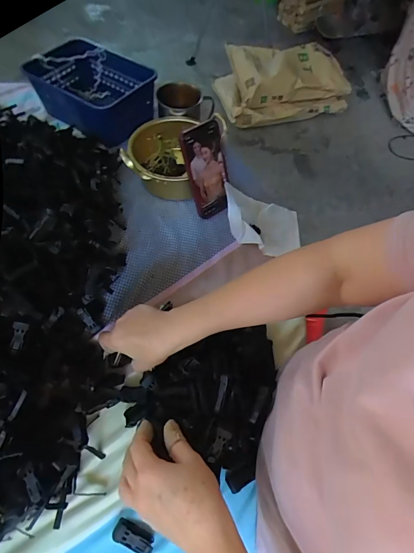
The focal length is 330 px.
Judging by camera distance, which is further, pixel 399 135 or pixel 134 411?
pixel 399 135

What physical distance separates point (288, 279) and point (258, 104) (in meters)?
2.061

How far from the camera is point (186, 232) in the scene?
619 millimetres

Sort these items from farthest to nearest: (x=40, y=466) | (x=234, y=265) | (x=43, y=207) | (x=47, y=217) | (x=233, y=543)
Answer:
1. (x=234, y=265)
2. (x=43, y=207)
3. (x=47, y=217)
4. (x=40, y=466)
5. (x=233, y=543)

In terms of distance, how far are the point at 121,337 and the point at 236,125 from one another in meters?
1.945

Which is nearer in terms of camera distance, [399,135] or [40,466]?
[40,466]

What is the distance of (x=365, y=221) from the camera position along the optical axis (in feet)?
5.747

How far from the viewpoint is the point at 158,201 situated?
25.22 inches

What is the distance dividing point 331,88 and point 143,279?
7.638 ft

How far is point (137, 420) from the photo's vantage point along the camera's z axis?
42.5 centimetres

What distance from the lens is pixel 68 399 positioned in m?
0.433

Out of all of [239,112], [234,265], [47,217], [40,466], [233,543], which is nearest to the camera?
[233,543]

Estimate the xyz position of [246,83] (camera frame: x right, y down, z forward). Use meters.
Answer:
(0.258, -1.270, 2.163)

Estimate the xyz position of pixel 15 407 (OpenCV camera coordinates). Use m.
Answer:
(-0.215, 0.148, 0.370)

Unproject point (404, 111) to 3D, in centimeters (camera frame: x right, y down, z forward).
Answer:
(126.0, -105.1, 210.4)

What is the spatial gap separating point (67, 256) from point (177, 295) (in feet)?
0.575

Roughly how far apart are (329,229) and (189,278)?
136.9cm

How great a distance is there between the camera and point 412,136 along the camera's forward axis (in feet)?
7.012

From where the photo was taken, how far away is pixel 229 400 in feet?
1.229

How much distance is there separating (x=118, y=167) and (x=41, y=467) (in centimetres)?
54.0

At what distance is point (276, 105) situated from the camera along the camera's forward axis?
213.9 centimetres

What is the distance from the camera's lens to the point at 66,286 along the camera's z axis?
45.2 cm

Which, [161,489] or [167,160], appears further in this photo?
[167,160]
